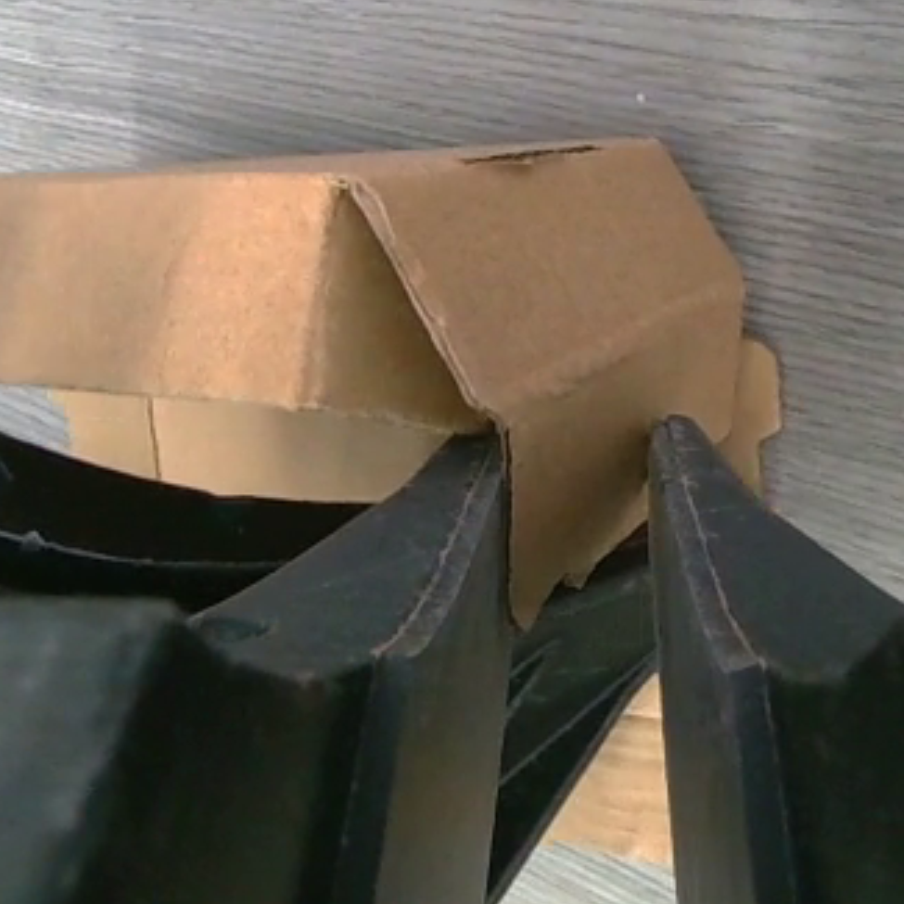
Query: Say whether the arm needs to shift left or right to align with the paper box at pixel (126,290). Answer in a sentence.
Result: Relative to my fingers, the paper box at pixel (126,290) is on my left.
